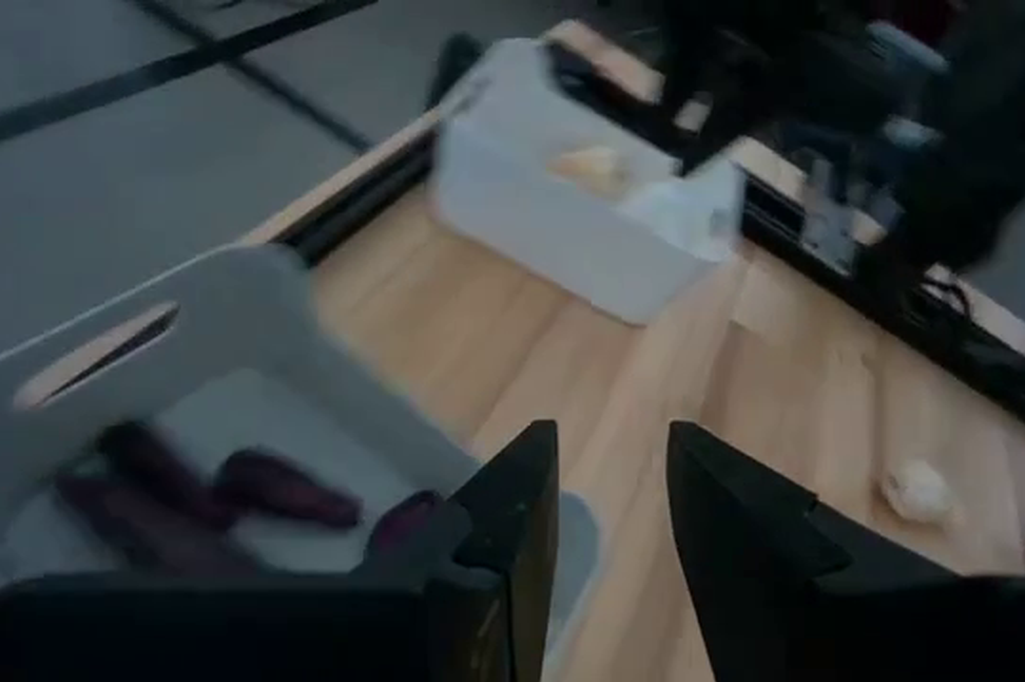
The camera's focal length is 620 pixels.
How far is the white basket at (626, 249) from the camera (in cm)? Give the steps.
True size ≈ 18.7 cm
Edges: (444, 104), (714, 267)
Size in the image = √((714 − 444)² + (267 − 104)²) = 315 px
Distance from the camera = focal length × true size / size in the image = 620 × 18.7 / 315 = 36.8 cm
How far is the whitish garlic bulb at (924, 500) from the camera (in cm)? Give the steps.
True size ≈ 5.1 cm
Edges: (891, 467), (947, 522)
Size in the image = √((947 − 891)² + (522 − 467)²) = 78 px
Distance from the camera = focal length × true size / size in the image = 620 × 5.1 / 78 = 40.5 cm
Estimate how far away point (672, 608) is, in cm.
31.9
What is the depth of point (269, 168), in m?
1.487
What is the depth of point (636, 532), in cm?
33.7
